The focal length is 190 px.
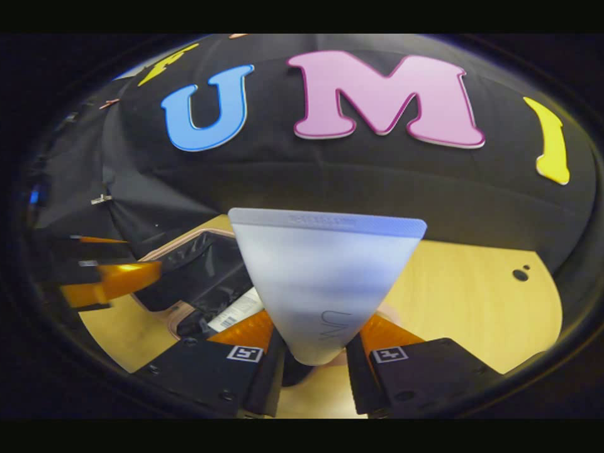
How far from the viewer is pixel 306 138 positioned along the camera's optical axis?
34.3 centimetres

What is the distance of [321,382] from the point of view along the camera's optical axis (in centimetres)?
15.9

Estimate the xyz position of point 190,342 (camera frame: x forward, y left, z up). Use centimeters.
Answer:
(6.2, 5.7, -6.2)

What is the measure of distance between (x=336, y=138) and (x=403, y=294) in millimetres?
352

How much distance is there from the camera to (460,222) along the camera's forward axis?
325 millimetres

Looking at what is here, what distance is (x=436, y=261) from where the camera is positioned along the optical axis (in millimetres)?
344

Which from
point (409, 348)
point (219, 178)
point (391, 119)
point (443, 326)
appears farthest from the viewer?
point (219, 178)

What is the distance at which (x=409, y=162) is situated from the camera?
29.7 cm

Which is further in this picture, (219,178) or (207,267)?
(219,178)

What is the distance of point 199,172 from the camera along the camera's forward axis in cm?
51.8

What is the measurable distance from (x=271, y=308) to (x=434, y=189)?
15.37 inches

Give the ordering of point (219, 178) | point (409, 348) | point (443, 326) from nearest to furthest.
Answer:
point (409, 348), point (443, 326), point (219, 178)

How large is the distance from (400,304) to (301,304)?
0.283 m

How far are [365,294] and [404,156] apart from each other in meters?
0.338

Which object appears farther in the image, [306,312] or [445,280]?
[445,280]

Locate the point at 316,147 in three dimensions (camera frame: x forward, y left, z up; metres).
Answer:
(0.351, -0.027, 0.181)

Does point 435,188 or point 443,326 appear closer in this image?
point 443,326

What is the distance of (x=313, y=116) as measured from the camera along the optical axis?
0.300 meters

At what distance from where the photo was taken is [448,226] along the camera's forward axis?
0.351m

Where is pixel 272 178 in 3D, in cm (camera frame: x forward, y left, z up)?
(44.9, 7.4, 13.4)

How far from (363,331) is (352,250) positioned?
7.6 centimetres

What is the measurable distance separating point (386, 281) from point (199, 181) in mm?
650

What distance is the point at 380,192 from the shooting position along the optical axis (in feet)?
1.222
